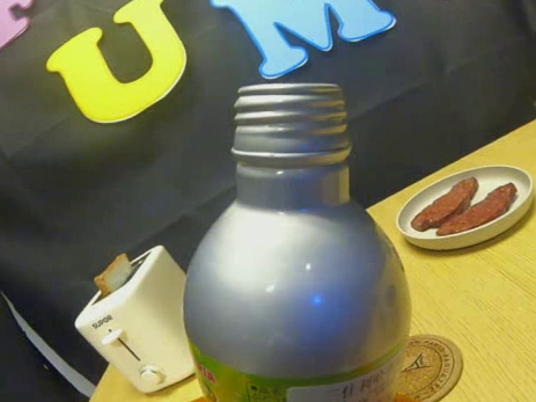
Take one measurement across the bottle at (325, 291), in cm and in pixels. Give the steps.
Physical size ≈ 5.7 cm
Edges: (186, 334), (402, 268)
Size in pixels = √((402 - 186)² + (334 - 268)²) = 226 px
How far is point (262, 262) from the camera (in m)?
0.08
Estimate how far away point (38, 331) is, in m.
0.77
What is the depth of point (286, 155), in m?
0.08
